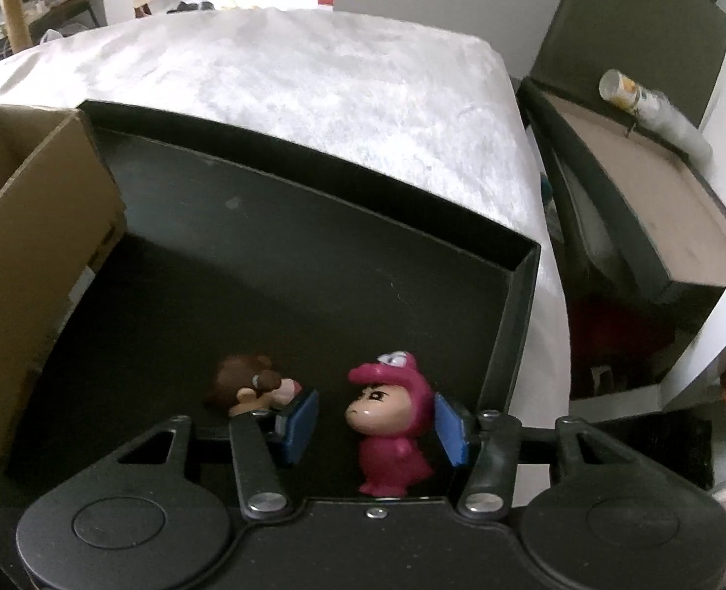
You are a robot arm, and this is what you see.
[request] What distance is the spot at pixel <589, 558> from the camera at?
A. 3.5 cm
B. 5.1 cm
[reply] A
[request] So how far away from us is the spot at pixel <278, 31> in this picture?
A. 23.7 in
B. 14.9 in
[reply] B
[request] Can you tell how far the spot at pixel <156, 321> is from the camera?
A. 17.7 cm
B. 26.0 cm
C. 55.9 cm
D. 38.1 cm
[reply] A
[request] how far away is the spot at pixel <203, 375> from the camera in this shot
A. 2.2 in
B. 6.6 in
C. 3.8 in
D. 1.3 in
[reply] B
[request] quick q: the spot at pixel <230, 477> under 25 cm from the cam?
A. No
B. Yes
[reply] B
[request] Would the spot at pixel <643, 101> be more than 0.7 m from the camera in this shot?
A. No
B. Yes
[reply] A
